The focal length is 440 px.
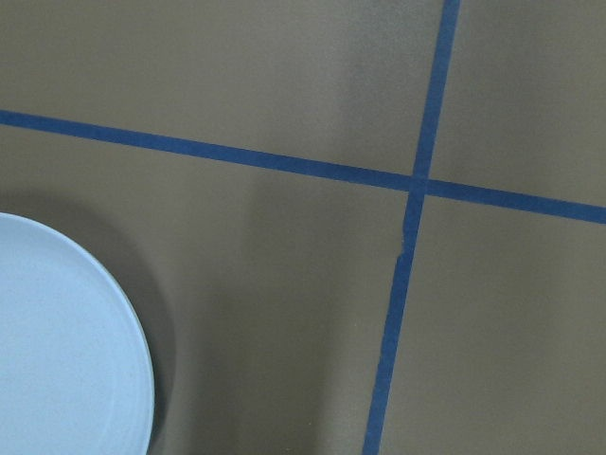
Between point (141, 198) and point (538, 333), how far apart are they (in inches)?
10.53

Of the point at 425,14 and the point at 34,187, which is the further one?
the point at 34,187

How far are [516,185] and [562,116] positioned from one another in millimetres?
51

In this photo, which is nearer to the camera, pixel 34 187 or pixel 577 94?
pixel 577 94

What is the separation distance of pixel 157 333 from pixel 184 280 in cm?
4.0

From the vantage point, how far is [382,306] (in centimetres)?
27.7

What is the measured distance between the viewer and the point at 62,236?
26.8cm

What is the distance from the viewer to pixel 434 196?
275 mm

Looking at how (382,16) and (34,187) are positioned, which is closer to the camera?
(382,16)

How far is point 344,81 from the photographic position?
28.2cm

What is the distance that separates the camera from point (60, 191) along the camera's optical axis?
0.982ft

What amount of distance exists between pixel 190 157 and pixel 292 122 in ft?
0.233

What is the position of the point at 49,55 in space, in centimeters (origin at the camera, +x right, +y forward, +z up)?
(-17.6, 30.1, 11.8)

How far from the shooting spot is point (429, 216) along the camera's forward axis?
275 millimetres

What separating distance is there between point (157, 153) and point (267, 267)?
10.6 centimetres

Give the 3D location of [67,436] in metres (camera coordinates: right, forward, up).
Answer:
(-0.158, 0.292, -0.141)

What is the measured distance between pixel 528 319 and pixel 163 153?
256mm

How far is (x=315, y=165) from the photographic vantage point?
28.3 cm

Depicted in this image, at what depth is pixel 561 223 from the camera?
10.55 inches

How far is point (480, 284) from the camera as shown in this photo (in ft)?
0.892

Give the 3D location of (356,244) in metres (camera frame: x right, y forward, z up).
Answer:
(0.033, 0.279, -0.011)
